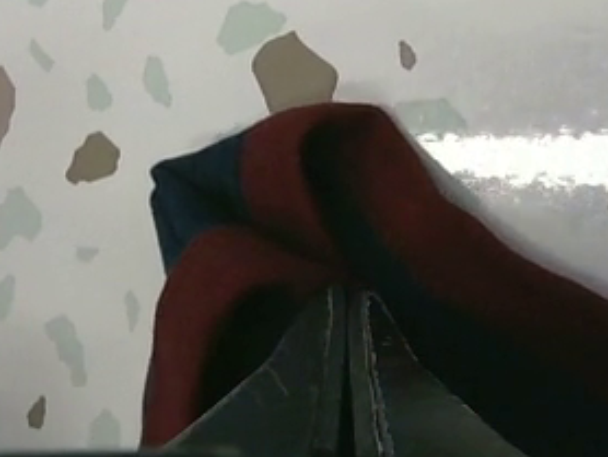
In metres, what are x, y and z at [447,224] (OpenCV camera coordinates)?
(0.023, -0.001, 0.139)

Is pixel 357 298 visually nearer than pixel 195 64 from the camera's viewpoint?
Yes

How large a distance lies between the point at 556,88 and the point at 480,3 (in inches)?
0.77

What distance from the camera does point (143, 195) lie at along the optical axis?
7.48 inches

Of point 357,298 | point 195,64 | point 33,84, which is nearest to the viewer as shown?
point 357,298

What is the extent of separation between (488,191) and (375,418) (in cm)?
5.9

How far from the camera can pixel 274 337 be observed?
0.499 ft

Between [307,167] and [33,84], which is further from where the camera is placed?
[33,84]

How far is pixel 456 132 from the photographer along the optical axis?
0.460ft

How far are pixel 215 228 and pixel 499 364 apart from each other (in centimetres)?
5.7

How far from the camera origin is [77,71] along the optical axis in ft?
0.663

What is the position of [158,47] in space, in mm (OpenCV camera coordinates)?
(-31, -39, 184)

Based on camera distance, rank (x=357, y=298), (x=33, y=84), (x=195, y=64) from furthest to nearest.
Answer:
(x=33, y=84) > (x=195, y=64) > (x=357, y=298)

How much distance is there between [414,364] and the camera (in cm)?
10.7

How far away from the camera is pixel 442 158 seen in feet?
0.466

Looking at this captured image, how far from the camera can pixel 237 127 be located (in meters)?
0.171

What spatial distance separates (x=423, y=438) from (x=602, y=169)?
61mm

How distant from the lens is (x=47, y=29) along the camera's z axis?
0.685 ft

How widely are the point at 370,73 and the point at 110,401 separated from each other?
0.101m

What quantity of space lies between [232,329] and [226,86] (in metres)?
0.050

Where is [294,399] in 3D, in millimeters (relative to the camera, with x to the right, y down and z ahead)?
(-1, 19, 95)

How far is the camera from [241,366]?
0.156 meters
